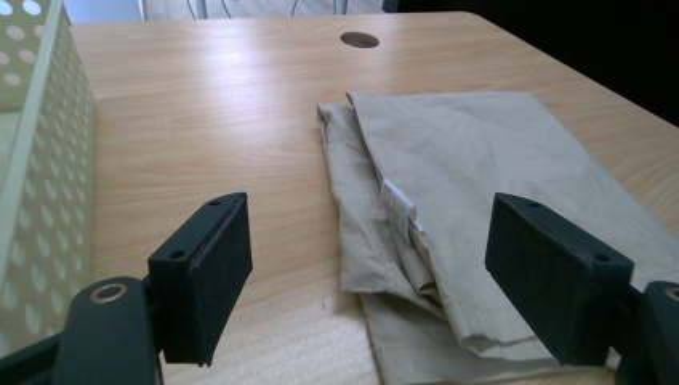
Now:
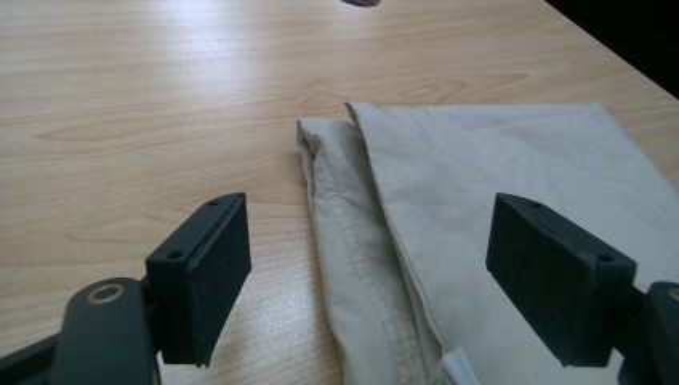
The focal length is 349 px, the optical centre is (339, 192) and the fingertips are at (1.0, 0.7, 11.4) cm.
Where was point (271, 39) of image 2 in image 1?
[297, 70]
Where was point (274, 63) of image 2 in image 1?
[301, 83]
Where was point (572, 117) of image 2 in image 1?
[503, 98]
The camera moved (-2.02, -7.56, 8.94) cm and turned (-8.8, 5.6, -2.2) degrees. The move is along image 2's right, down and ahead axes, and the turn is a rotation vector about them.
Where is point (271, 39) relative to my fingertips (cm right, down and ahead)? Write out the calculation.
Match in image 1: (297, 70)
Lens distortion: small
Without the rotation = (297, 70) rotated by (8.8, -5.6, 2.2) degrees = (264, 1)
Shift in y = 1 - 39 = -38 px
Pixels from centre = 1 - 192 = -191 px
Depth = (focal length * move down - pixels from centre * move ahead) / shift = (349 * (-7.56) - (-191) * 8.94) / (-38) = (-2638.44 - (-1707.54)) / (-38) = -930.9 / (-38) = 24.5 cm
Right of the camera = (x - centre x) * depth / focal length = (271 - 339) * 24.5 / 349 = -4.8 cm
Down from the camera = (y - centre y) * depth / focal length = (39 - 192) * 24.5 / 349 = -10.7 cm
From the fingertips = (right, down, depth) - fingertips = (-4.8, -10.7, 24.5) - (1.0, 0.7, 11.4) = (-5.8, -11.4, 13.1) cm
Between the fingers? no
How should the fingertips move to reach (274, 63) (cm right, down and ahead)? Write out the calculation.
Match in image 1: (301, 83)
Lens distortion: small
Without the rotation = (301, 83) rotated by (8.8, -5.6, 2.2) degrees = (268, 16)
Shift in y = 16 - 63 = -47 px
Pixels from centre = 16 - 192 = -176 px
Depth = (focal length * move down - pixels from centre * move ahead) / shift = (349 * (-7.56) - (-176) * 8.94) / (-47) = (-2638.44 - (-1573.44)) / (-47) = -1065 / (-47) = 22.7 cm
Right of the camera = (x - centre x) * depth / focal length = (274 - 339) * 22.7 / 349 = -4.2 cm
Down from the camera = (y - centre y) * depth / focal length = (63 - 192) * 22.7 / 349 = -8.4 cm
From the fingertips = (right, down, depth) - fingertips = (-4.2, -8.4, 22.7) - (1.0, 0.7, 11.4) = (-5.2, -9.1, 11.3) cm
Between the fingers? no
